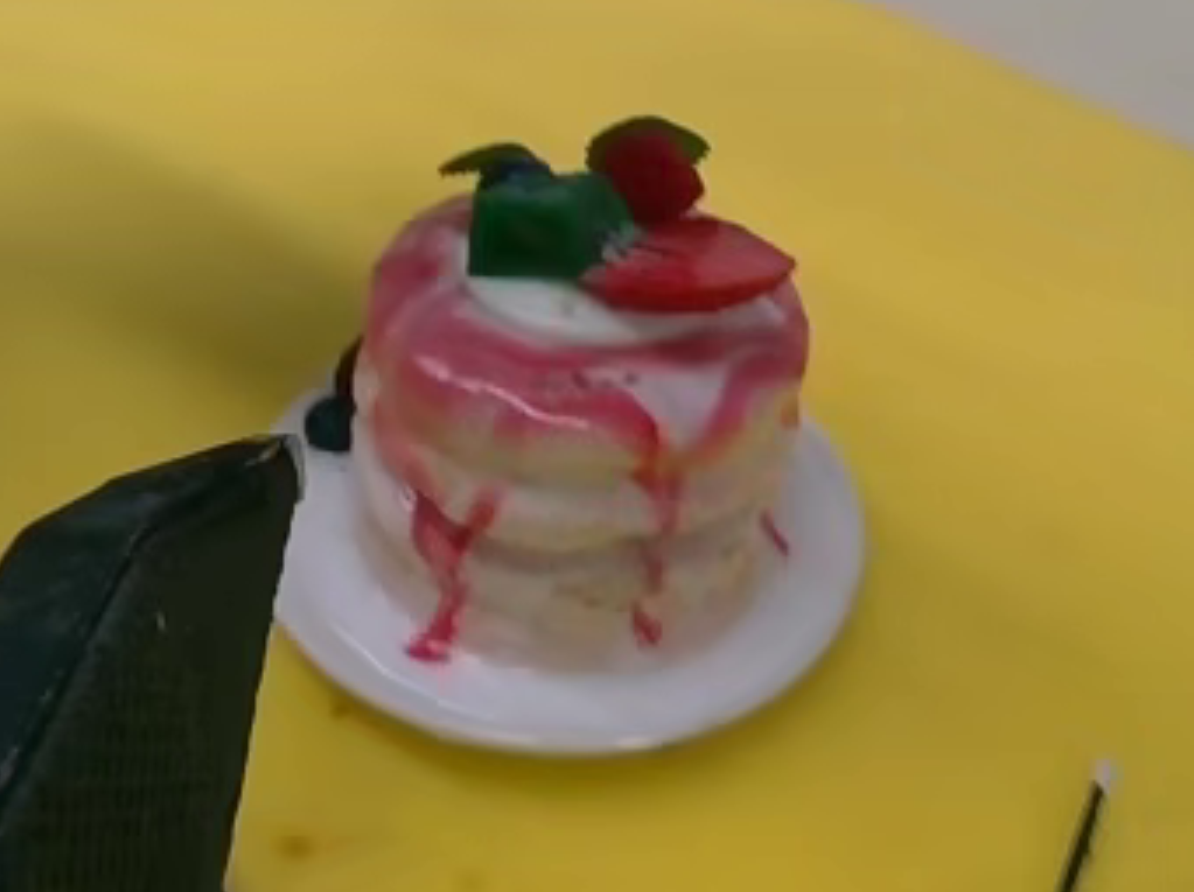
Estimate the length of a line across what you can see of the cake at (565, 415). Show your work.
Real span ~ 9.2 cm
Opposite edges: (516, 150), (612, 665)
Apparent span = sqrt((612 - 516)**2 + (665 - 150)**2) = 524 px
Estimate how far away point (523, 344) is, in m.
0.218
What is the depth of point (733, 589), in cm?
25.0
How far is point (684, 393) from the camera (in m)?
0.220
